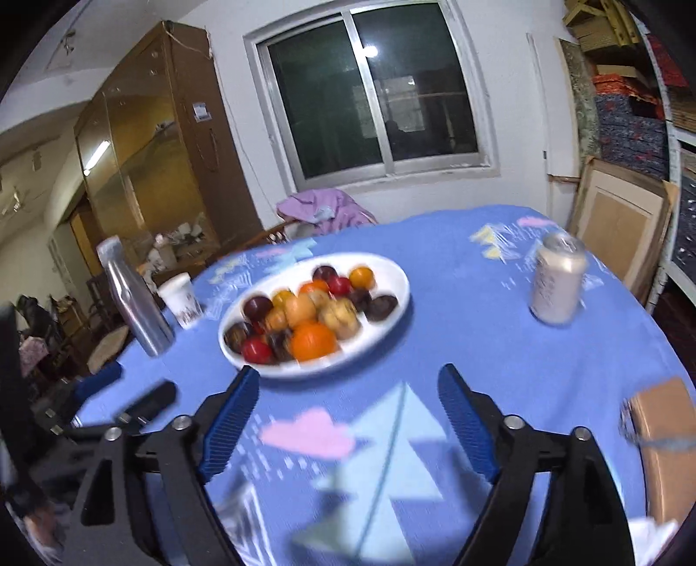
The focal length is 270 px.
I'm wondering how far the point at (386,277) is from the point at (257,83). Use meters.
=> 1.47 meters
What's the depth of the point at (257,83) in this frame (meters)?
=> 1.07 meters
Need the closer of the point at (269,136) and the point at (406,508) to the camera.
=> The point at (406,508)
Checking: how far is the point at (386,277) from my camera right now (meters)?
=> 0.37 meters
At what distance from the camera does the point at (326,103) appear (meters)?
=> 1.22 meters
